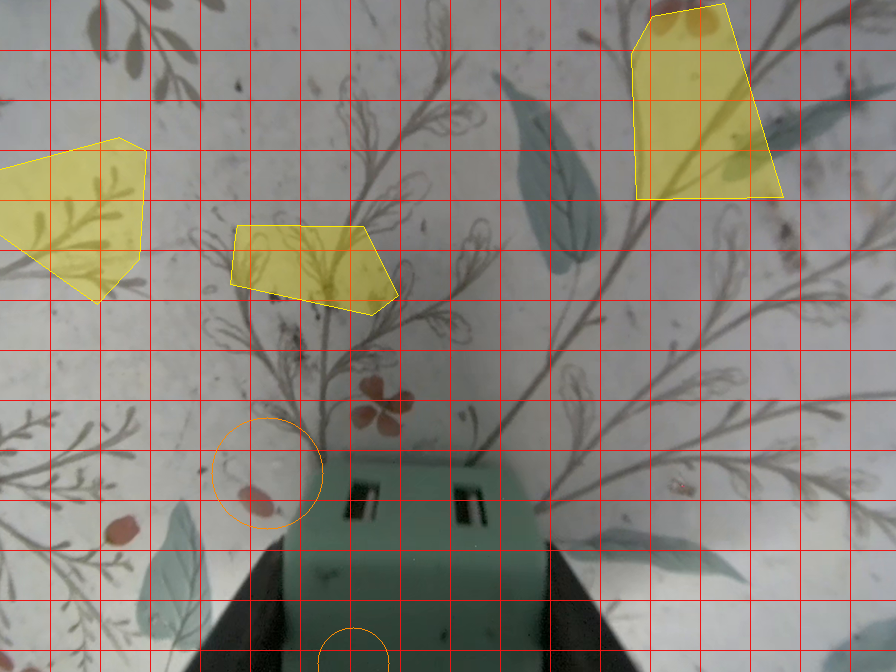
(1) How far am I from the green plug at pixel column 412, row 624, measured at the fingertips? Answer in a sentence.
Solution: Right now, the green plug at pixel column 412, row 624 is 0.8 in from the gripper tips.
